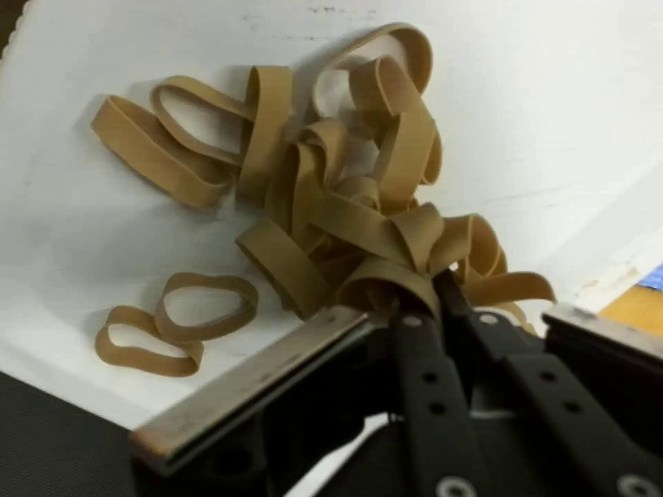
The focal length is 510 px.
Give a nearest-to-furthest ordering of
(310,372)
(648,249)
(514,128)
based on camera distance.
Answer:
(310,372), (514,128), (648,249)

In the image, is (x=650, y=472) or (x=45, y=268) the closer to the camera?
(x=650, y=472)

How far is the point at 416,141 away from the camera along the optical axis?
17.8 cm

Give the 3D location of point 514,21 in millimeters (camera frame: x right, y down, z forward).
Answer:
(69, -86, 190)

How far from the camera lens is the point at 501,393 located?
0.104 meters

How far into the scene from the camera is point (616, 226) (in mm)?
237

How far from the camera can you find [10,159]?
20.3 cm

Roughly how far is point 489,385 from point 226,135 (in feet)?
0.466

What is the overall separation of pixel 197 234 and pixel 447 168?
0.114m

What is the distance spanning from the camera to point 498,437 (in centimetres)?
9.0

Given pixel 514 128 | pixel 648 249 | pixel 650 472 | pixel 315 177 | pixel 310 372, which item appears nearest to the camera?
pixel 650 472

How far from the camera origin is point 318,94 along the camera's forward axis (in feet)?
0.636

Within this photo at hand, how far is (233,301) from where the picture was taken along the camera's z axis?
247 mm

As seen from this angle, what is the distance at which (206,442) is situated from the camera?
0.085m

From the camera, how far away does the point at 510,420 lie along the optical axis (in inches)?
3.69

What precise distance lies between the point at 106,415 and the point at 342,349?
22.0 cm

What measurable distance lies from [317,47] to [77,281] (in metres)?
0.151

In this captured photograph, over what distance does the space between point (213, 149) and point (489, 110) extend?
0.372 feet

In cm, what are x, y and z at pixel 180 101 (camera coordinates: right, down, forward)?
(-5.8, -5.6, 19.5)

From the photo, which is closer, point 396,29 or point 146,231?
point 396,29

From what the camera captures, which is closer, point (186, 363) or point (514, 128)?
point (514, 128)

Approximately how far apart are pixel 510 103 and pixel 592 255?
9.0 cm

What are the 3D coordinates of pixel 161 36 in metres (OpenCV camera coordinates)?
(-0.061, -0.076, 0.182)
